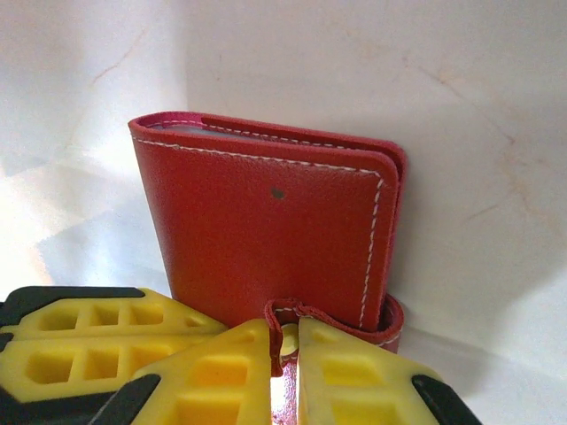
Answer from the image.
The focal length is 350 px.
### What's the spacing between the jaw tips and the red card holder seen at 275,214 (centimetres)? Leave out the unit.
3.6

